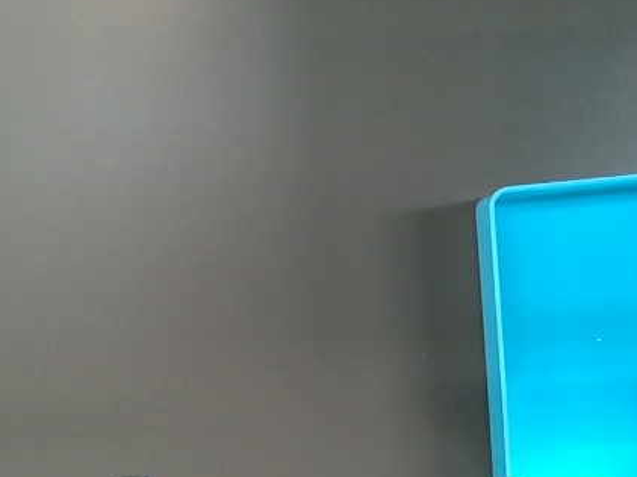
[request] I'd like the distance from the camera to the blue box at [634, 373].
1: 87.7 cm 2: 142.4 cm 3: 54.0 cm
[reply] 3
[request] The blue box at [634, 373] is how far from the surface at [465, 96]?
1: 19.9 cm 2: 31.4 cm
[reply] 2
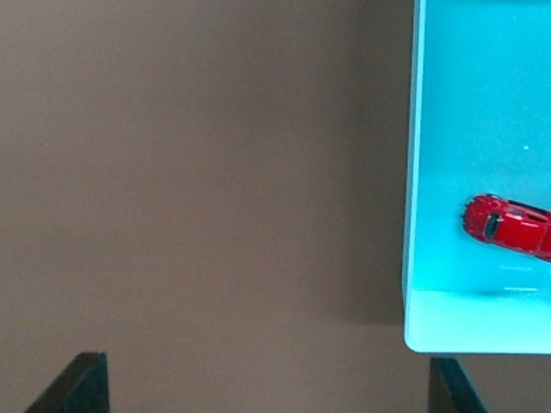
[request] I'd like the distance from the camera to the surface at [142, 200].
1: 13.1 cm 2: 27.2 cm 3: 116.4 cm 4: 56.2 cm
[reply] 4
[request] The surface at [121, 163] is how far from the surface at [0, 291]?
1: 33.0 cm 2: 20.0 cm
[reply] 2
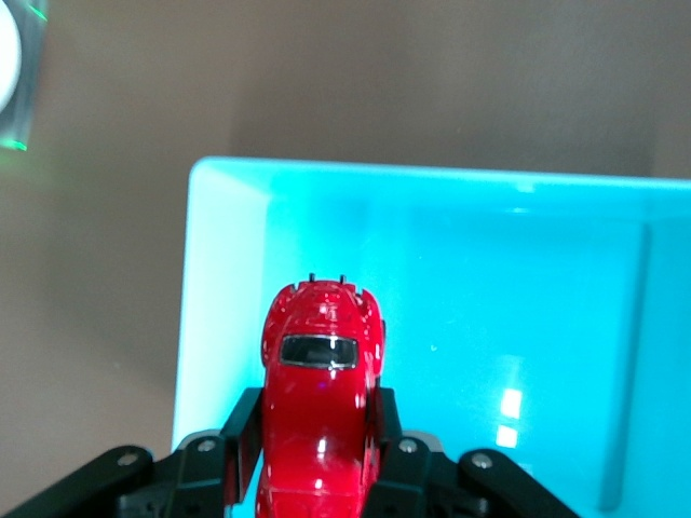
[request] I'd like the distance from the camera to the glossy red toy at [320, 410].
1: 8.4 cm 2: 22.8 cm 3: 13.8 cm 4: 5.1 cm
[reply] 3
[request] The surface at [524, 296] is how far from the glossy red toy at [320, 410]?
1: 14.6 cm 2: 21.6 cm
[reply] 2
